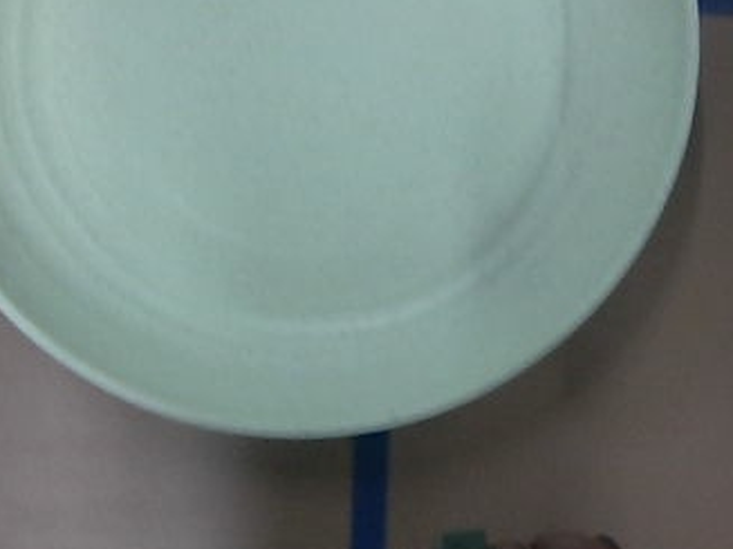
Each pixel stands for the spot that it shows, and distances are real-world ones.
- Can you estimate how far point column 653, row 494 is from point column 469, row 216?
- 9.4 cm.
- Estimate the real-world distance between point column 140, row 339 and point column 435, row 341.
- 7.7 cm.
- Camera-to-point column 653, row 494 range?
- 28.9 cm.
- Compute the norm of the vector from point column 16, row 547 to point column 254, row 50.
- 15.1 cm.
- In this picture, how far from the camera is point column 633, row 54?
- 26.3 cm.
